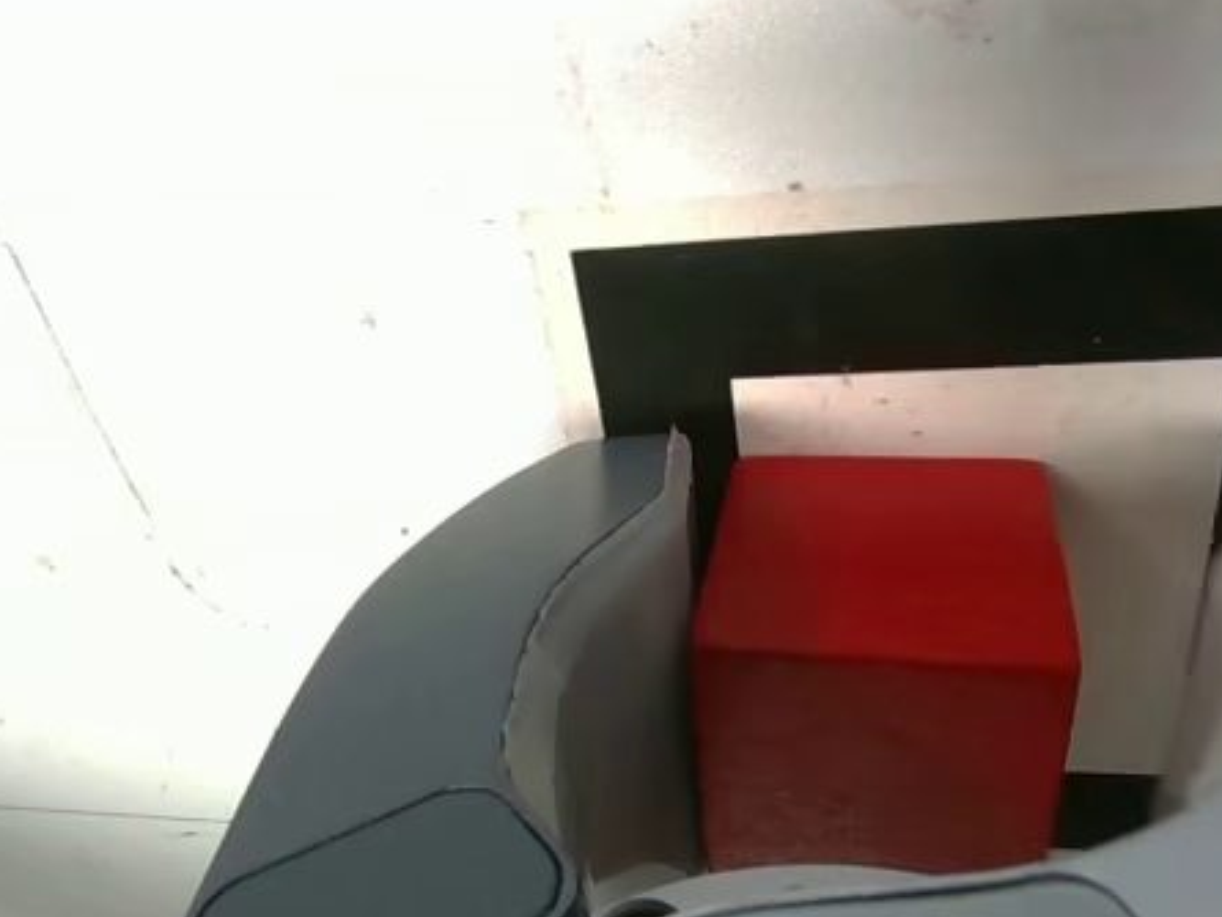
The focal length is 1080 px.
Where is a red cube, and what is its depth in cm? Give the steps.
Pixel: (885, 627)
Endpoints: (693, 662), (1077, 667)
Span in the image = √((1077 - 693)² + (667 - 662)²) = 384 px
True span ≈ 3.9 cm
Distance = focal length × true span / span in the image = 1080 × 3.9 / 384 = 11.0 cm
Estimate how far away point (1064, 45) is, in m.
0.110
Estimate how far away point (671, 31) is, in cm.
11.6
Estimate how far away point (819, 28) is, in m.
0.113
